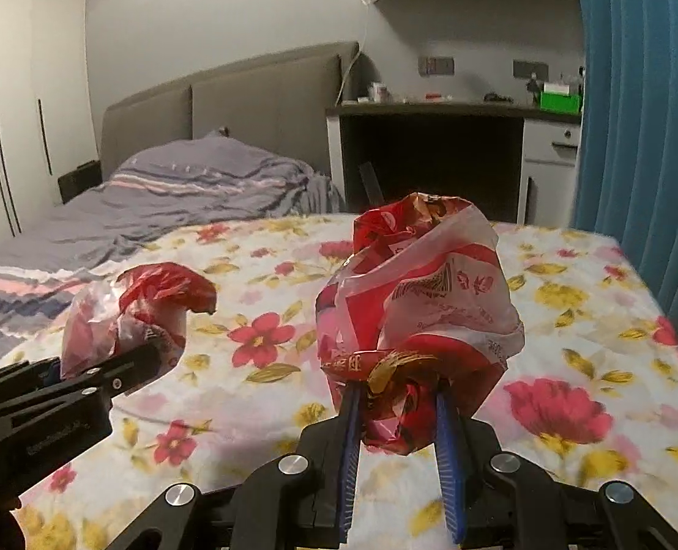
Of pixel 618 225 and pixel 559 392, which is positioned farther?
pixel 618 225

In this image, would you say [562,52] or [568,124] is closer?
[568,124]

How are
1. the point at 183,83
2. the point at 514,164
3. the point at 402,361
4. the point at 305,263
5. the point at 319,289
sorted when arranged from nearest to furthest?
the point at 402,361
the point at 319,289
the point at 305,263
the point at 514,164
the point at 183,83

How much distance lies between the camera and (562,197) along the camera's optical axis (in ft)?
3.796

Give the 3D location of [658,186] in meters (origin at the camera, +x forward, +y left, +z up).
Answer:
(0.518, -0.598, 0.188)

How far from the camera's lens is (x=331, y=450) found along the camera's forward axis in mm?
86

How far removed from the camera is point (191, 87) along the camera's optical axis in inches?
72.90

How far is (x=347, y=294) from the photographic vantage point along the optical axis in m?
0.130

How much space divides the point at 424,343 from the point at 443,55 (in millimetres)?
1858

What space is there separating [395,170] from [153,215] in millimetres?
1020

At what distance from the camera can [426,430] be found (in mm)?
115

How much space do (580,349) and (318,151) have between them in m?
1.515

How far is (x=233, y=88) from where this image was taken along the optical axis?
1.739 m

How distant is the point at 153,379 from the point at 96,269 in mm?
875

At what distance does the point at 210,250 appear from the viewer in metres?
0.583

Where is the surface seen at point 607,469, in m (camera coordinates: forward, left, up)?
(0.174, -0.169, -0.126)

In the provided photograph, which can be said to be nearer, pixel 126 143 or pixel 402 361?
pixel 402 361

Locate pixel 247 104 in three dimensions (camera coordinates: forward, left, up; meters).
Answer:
(1.716, 0.477, 0.847)

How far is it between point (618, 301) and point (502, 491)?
0.381m

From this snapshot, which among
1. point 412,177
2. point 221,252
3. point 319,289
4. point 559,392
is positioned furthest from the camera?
point 412,177

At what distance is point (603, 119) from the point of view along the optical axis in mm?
841

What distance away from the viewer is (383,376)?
114 mm

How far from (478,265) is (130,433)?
0.954 ft
